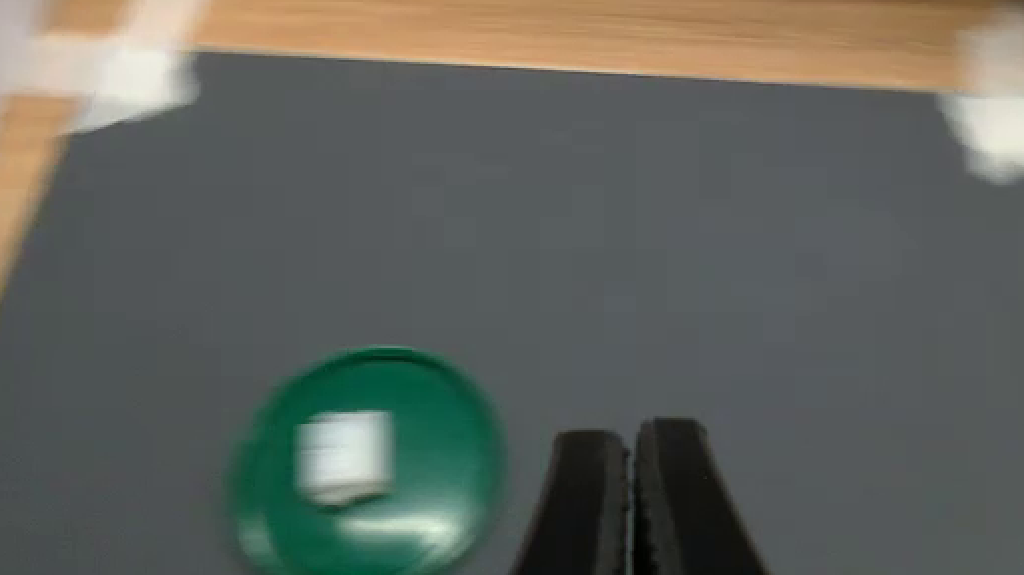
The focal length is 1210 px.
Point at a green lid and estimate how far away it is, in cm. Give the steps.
Location: (365, 552)
Edge pixels: (232, 475), (501, 475)
Apparent size = 501 - 232 = 269 px
Physical size ~ 8.9 cm
Depth = focal length * physical size / apparent size = 1210 * 8.9 / 269 = 40.0 cm
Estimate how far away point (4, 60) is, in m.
0.500
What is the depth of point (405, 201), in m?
0.470
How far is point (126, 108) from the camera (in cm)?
49.7
